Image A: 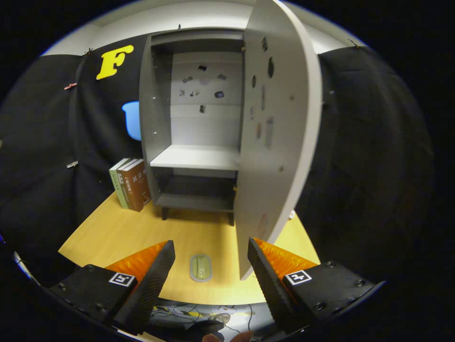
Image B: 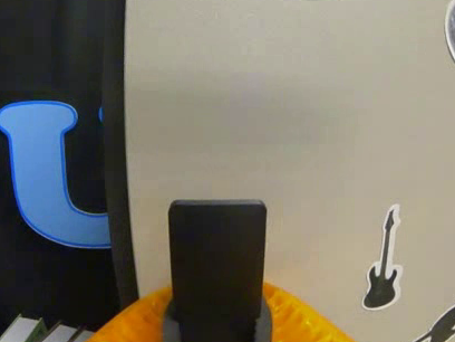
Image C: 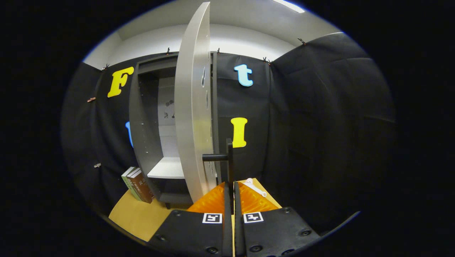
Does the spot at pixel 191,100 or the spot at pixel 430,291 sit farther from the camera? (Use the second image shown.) spot at pixel 430,291
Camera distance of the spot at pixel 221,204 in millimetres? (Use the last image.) 87
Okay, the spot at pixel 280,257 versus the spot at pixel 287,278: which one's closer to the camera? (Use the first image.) spot at pixel 287,278
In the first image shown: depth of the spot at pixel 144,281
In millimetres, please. 55
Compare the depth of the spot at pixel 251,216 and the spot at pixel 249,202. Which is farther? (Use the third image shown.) spot at pixel 249,202
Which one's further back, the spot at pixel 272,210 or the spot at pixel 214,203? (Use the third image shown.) spot at pixel 214,203
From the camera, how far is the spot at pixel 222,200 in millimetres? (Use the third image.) 92
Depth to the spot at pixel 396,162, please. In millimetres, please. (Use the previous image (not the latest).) 141
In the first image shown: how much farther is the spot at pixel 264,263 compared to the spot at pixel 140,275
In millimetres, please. 25
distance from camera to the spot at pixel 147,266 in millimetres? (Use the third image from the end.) 73
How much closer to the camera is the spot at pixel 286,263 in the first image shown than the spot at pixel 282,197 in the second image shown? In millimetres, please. 62
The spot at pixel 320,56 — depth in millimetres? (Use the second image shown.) 130
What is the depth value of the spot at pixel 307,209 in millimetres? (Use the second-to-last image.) 145
